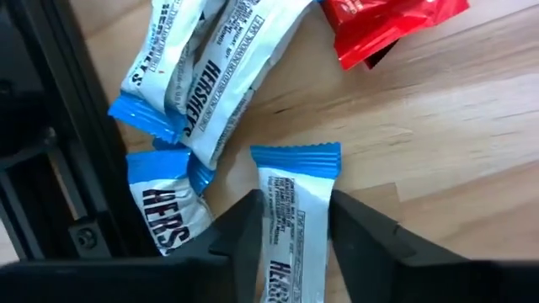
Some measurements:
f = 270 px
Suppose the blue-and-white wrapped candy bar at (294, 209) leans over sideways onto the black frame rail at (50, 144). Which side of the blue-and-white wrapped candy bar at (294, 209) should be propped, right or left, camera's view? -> left
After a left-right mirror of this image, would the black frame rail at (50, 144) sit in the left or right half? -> right
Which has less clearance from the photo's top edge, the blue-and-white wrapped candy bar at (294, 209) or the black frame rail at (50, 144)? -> the black frame rail
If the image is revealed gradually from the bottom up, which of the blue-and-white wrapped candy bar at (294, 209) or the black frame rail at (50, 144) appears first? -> the blue-and-white wrapped candy bar
